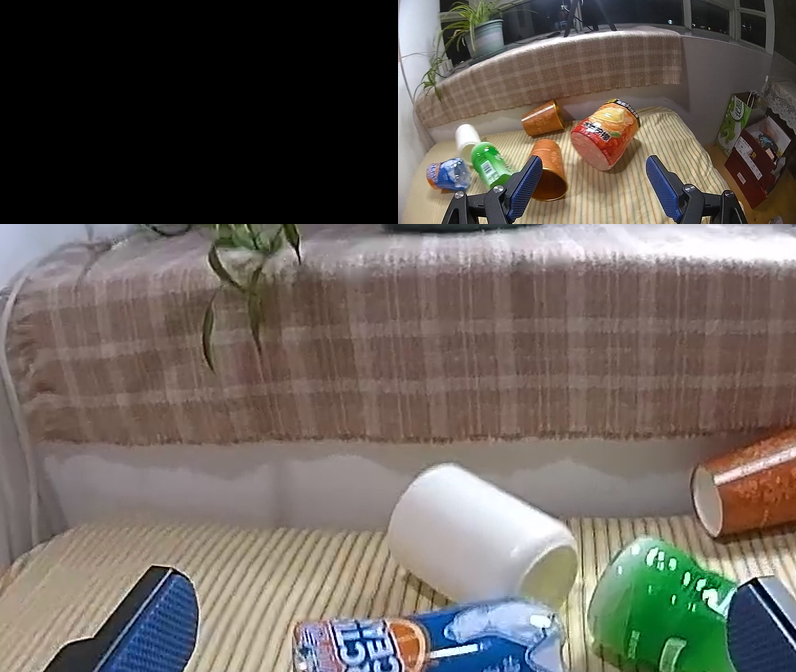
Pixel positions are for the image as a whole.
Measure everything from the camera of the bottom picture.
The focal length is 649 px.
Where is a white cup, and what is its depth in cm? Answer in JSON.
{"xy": [481, 551], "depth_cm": 33.8}
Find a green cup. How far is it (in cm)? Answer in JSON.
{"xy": [665, 625], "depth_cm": 29.0}
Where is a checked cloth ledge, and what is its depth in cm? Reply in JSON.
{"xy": [560, 341], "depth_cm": 42.5}
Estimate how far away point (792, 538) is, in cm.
41.4
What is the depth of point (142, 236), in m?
0.563
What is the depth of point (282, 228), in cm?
35.8
